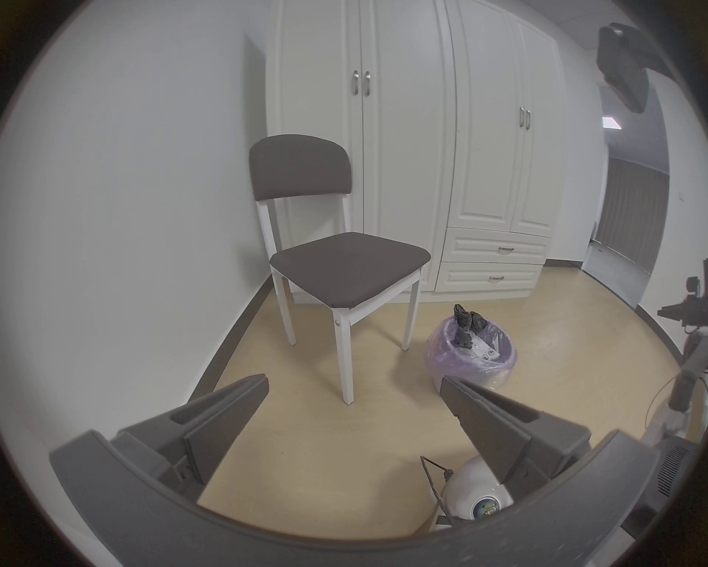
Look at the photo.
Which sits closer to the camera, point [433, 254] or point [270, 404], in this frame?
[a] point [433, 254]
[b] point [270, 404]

b

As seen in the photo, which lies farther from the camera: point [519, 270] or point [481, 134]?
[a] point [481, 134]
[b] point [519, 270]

b

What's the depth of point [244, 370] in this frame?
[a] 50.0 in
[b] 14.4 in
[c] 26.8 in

c

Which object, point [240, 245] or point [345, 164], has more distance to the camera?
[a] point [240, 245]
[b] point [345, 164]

a

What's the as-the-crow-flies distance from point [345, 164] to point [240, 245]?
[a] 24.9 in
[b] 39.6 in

a

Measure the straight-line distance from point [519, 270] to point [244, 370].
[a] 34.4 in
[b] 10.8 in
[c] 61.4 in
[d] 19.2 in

c

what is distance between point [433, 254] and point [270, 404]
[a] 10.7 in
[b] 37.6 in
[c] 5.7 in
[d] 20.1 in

b

